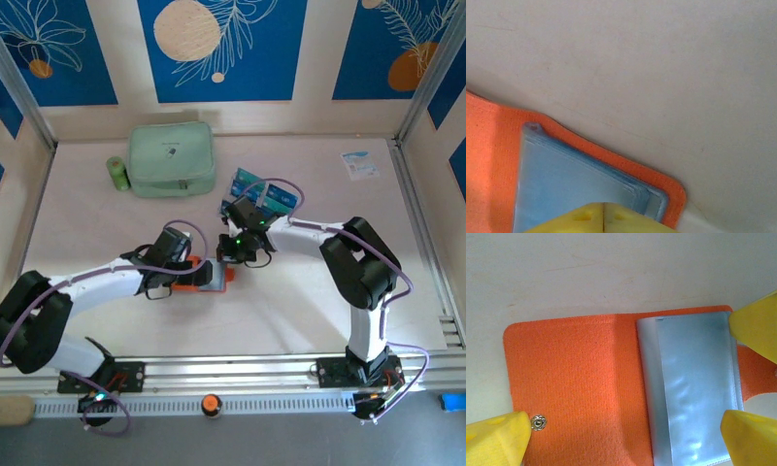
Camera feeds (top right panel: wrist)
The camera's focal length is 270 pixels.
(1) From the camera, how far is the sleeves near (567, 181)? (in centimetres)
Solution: 11.2 cm
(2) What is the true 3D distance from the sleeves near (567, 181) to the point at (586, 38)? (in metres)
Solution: 0.059 m
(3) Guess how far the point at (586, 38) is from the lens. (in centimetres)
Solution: 10.3 cm
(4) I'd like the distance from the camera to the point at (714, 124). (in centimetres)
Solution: 8.9 cm
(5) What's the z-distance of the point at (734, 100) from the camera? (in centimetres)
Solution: 8.4 cm
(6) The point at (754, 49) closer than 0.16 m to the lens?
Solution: yes
